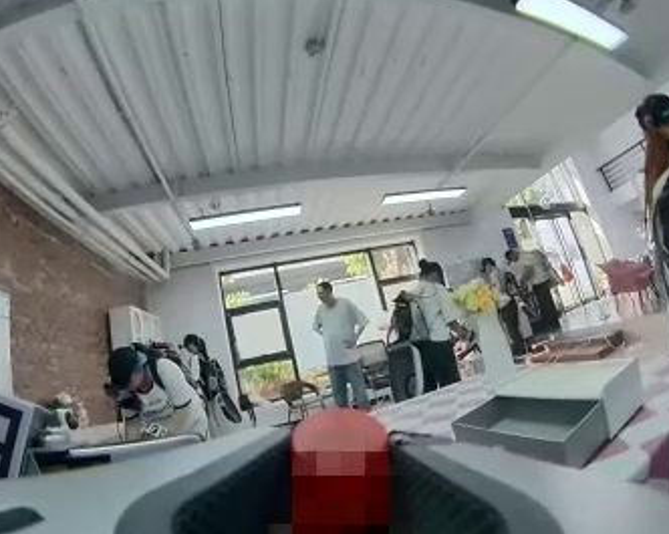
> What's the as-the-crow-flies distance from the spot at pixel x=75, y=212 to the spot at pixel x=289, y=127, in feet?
6.8ft
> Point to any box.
x=551, y=424
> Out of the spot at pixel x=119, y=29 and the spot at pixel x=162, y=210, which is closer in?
the spot at pixel x=119, y=29
